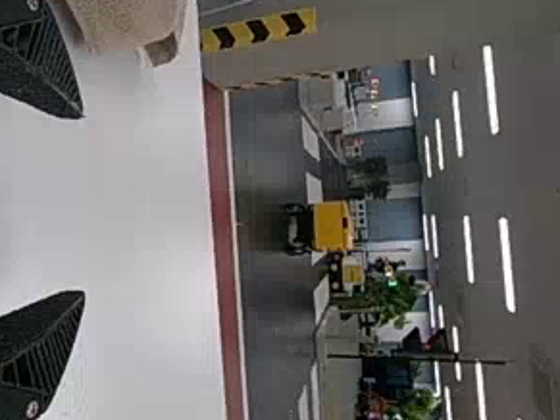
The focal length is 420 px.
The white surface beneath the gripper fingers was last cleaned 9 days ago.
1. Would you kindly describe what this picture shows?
A sideways view shows two black gripper fingers over a white surface, with a large indoor space beyond containing a yellow vehicle, green plants and rows of bright ceiling lights.
2. Looking at this photo, would you say the spot at pixel (278, 126) is nearer to the camera than the spot at pixel (206, 251)? True or false?
false
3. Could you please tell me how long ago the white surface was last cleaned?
The white surface was last cleaned 9 days ago.
4. Measure how much further back the spot at pixel (264, 157) is relative to the point at pixel (124, 6).
4.01 m
5. Estimate the distance between the camera and the spot at pixel (31, 151).
0.26 m
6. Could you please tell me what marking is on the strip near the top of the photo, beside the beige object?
Black chevrons on yellow
